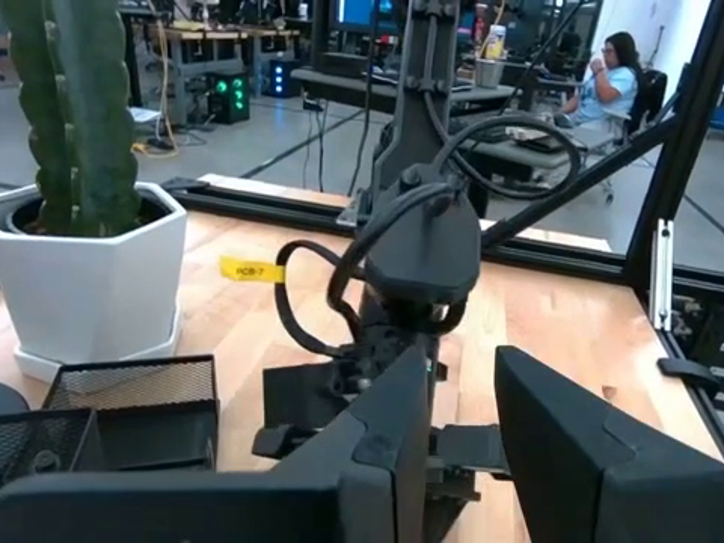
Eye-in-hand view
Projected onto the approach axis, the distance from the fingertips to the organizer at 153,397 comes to 8.6 inches.
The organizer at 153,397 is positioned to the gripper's left.
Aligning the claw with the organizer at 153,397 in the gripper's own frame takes 8.2 inches left and 6.2 inches down.
